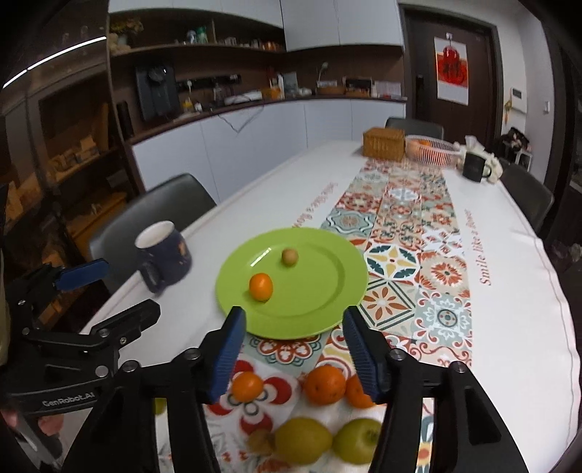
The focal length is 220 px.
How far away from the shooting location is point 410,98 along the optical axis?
4.912ft

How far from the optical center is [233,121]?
1.11 meters

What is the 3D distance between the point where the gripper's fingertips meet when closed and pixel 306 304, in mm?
168

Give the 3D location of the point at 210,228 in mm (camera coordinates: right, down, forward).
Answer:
(-191, -51, 487)

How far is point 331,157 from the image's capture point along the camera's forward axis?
820 mm

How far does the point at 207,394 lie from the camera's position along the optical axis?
0.06 m

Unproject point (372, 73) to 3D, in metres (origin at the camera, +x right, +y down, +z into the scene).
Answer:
(0.707, -1.606, 1.475)

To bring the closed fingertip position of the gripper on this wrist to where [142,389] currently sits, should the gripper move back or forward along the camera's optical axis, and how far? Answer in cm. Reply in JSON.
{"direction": "back", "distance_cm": 7.3}

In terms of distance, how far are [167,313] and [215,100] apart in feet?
5.25

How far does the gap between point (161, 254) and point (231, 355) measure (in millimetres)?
293

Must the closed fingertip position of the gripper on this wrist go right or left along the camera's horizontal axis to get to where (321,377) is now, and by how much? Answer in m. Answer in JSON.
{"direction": "right", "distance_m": 0.024}

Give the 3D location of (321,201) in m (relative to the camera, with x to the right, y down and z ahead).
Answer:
(0.065, -0.118, 0.528)

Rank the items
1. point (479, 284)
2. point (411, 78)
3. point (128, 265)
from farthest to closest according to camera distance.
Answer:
point (411, 78) > point (128, 265) > point (479, 284)

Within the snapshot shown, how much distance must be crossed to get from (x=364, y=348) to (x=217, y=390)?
0.200ft

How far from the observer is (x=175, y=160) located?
88.4 cm

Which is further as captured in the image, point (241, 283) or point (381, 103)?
point (381, 103)

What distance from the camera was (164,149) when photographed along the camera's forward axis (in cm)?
81.3

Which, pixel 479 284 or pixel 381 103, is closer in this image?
pixel 479 284

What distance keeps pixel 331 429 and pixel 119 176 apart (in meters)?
1.63

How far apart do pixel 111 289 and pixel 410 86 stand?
92.90 inches

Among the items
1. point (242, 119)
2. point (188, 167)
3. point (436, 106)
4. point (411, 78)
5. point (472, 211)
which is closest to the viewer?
point (472, 211)

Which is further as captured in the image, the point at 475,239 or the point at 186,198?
the point at 186,198

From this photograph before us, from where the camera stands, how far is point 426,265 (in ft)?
1.07

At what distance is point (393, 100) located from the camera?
1.36 metres

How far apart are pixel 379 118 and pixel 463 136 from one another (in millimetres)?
977

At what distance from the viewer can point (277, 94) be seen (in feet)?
4.86

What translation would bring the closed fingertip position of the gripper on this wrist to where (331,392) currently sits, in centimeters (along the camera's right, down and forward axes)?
(3.3, 9.3, 4.5)
